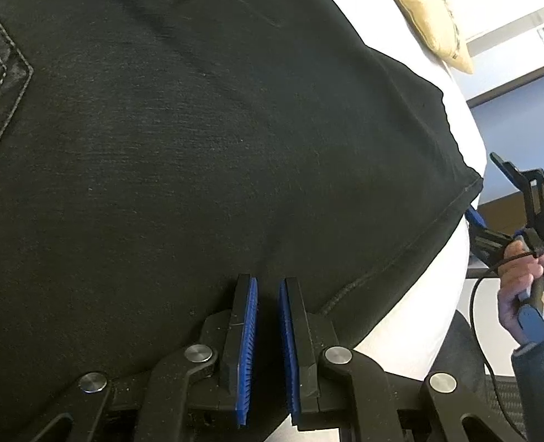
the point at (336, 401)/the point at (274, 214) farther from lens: point at (274, 214)
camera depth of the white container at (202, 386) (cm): White container not found
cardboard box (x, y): No cardboard box visible
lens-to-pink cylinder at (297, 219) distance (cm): Not in frame
